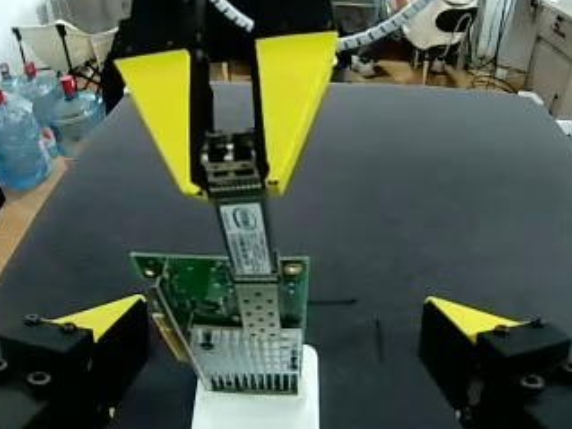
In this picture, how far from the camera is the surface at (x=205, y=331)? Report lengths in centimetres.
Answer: It's 16.4 centimetres away.
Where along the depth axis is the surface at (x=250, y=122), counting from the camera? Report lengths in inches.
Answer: Estimated at 18.6 inches.
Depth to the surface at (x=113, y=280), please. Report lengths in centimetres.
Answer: About 30.0 centimetres from the camera.
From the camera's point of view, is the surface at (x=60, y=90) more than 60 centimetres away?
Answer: yes
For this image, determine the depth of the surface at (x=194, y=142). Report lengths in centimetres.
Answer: The surface at (x=194, y=142) sits about 9.7 centimetres away.
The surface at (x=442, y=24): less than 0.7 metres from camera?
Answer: no
